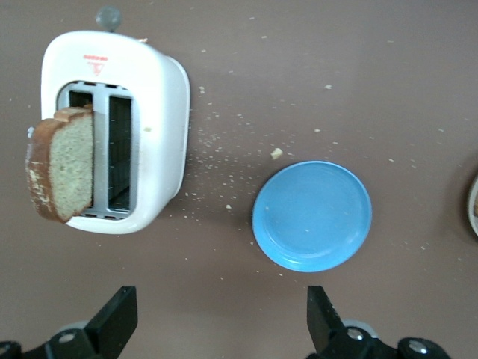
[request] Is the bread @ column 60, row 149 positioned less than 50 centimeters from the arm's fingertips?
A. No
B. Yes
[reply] B. Yes
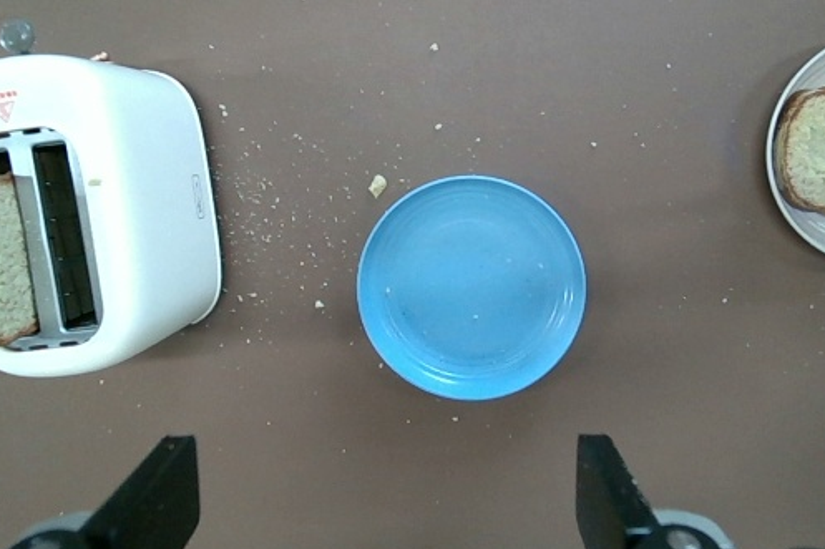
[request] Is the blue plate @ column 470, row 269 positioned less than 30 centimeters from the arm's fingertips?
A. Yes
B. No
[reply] B. No
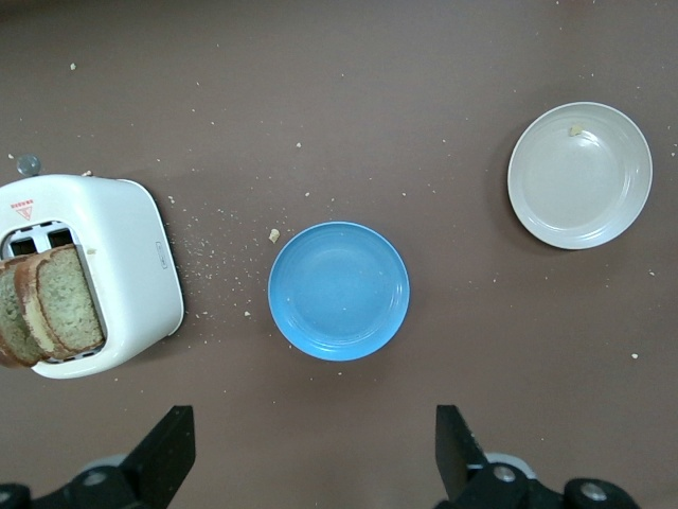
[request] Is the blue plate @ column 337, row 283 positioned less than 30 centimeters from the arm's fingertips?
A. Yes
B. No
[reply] B. No
